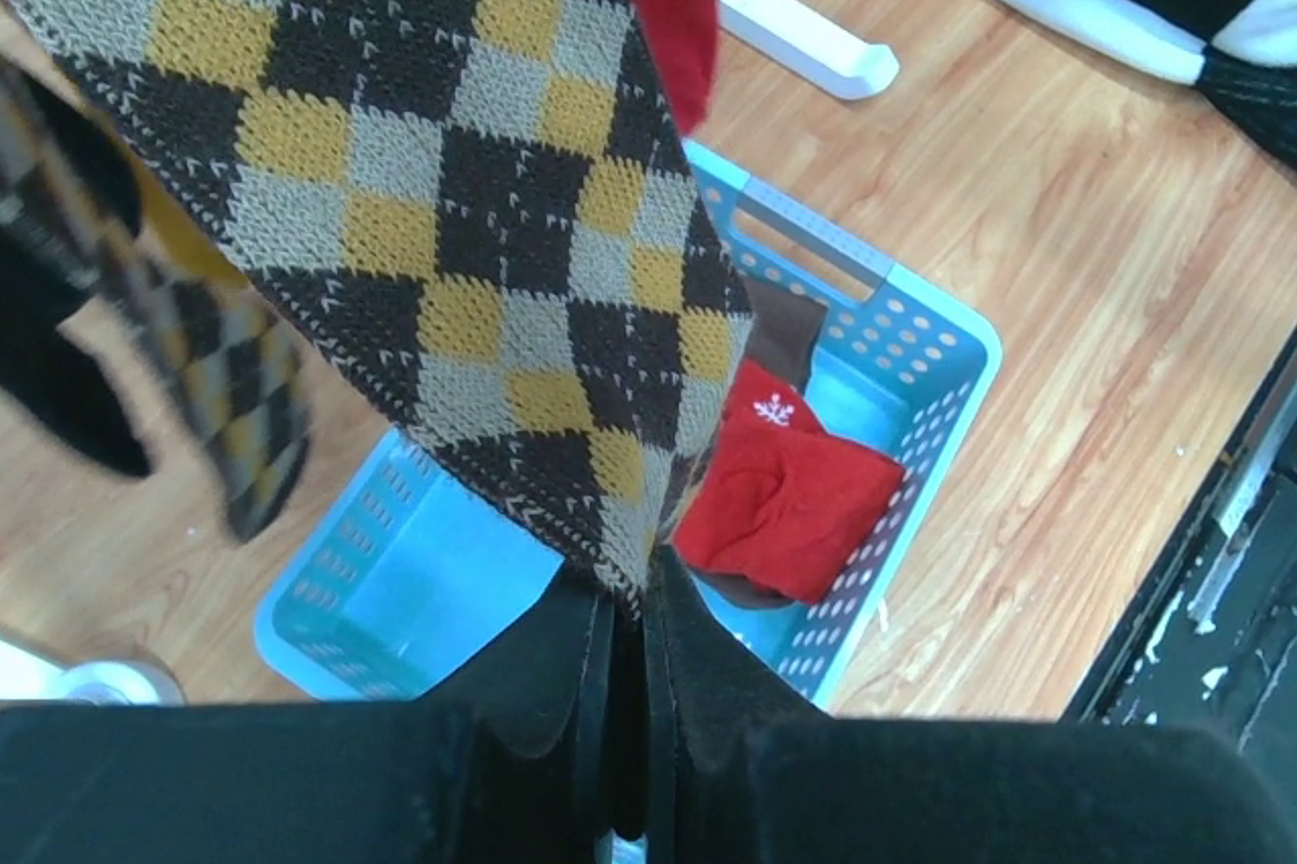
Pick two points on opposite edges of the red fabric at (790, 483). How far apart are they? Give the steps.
Actual span ≈ 7.5 cm
Endpoints: (745, 576), (820, 425)
Span in the image = √((820 - 745)² + (576 - 425)²) = 169 px
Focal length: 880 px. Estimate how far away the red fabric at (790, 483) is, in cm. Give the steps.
Distance from the camera = focal length × actual span / span in the image = 880 × 7.5 / 169 = 39.1 cm
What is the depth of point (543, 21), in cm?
12.3
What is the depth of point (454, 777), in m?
0.035
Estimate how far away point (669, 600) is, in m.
0.110
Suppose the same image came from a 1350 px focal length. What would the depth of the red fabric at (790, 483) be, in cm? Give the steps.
Distance from the camera = focal length × actual span / span in the image = 1350 × 7.5 / 169 = 59.9 cm
